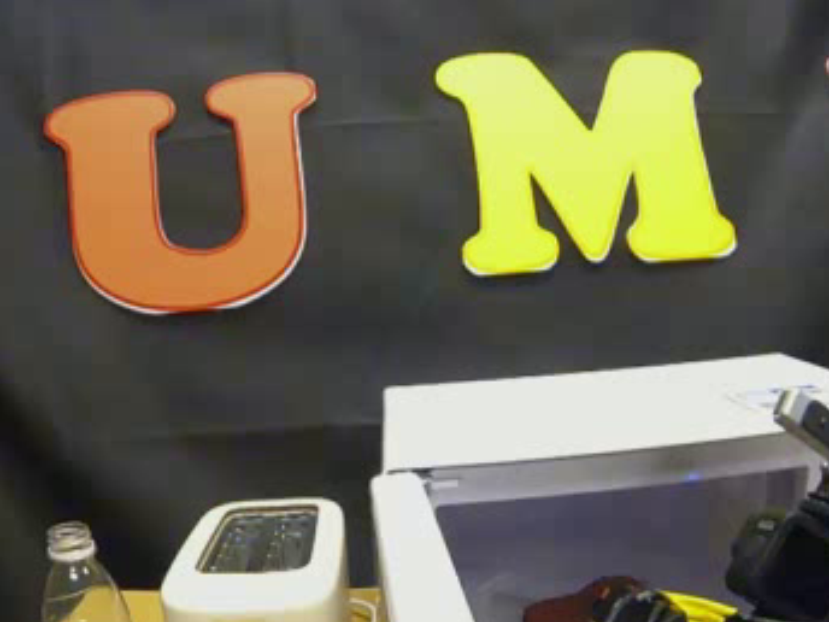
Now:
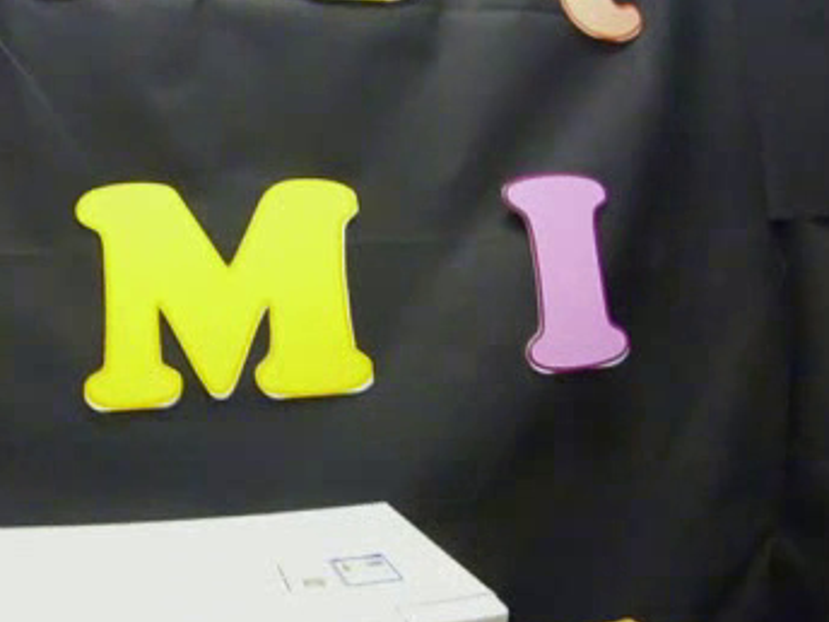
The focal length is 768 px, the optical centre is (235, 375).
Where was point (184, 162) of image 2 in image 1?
[533, 34]
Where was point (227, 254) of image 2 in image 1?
[588, 120]
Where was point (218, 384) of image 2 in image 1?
[592, 247]
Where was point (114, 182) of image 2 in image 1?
[469, 52]
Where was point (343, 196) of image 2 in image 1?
[686, 66]
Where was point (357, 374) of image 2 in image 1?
[721, 239]
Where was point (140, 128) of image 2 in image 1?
[486, 3]
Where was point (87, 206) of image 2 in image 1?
[447, 75]
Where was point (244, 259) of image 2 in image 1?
[604, 125]
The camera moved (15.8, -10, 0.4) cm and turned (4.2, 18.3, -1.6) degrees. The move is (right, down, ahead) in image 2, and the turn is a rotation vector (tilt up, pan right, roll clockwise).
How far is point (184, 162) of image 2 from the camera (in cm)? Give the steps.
Match in image 1: (533, 34)
Lens distortion: too large to triangulate
Depth: about 86.9 cm
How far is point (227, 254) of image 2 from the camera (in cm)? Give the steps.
Match in image 1: (588, 120)
Lens distortion: too large to triangulate
Depth: about 88.6 cm
